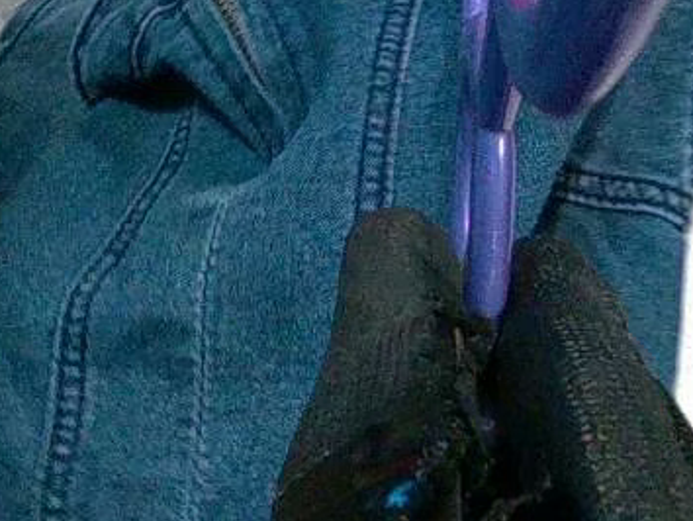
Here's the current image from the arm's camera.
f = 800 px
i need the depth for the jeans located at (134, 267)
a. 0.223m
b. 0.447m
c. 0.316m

a

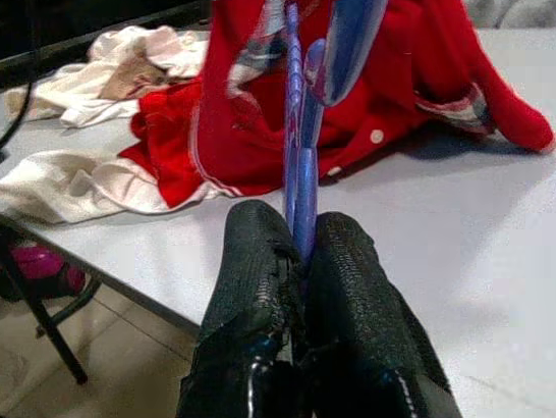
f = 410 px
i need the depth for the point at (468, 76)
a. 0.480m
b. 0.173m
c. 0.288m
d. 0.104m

c

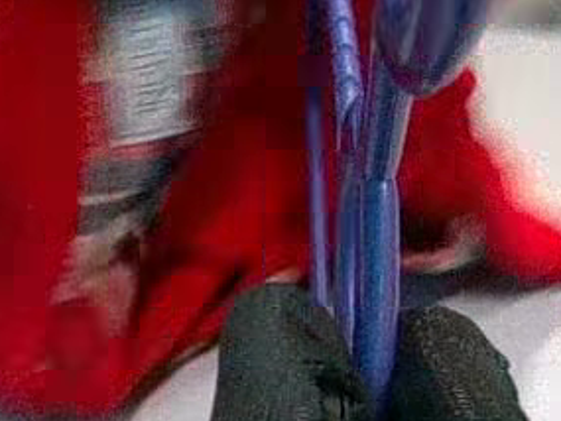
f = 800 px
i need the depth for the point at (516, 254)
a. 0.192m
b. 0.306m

b

